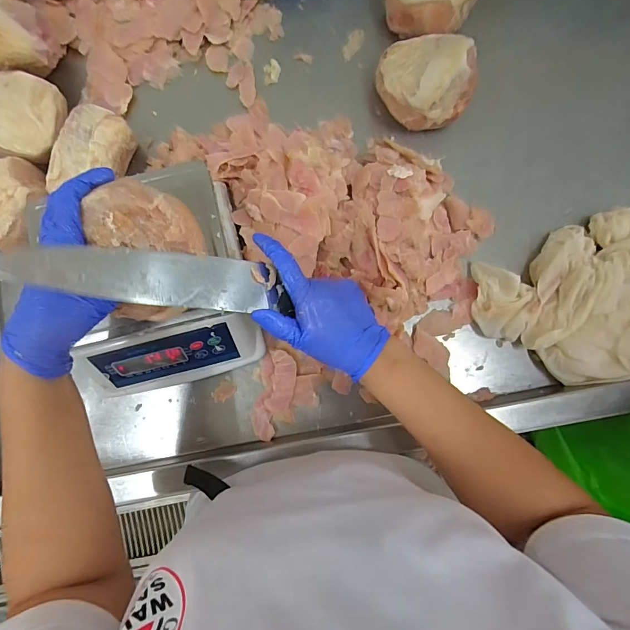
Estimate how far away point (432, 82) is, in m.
0.50
